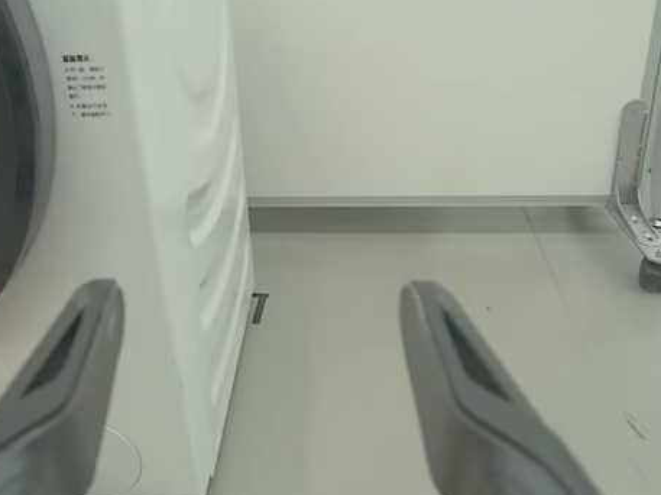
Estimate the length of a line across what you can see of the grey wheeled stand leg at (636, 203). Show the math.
Physical span ≈ 27.3 cm
Opposite edges: (620, 117), (654, 292)
Span in the image = sqrt((654 - 620)^2 + (292 - 117)^2) = 178 px
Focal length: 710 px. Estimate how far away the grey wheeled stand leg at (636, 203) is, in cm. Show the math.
Distance from the camera = focal length * physical span / span in the image = 710 * 27.3 / 178 = 108.9 cm
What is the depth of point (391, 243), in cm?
125.8
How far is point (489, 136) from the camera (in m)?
1.120
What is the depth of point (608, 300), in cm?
102.2
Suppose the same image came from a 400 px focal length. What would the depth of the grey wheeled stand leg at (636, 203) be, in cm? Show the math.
Distance from the camera = focal length * physical span / span in the image = 400 * 27.3 / 178 = 61.3 cm
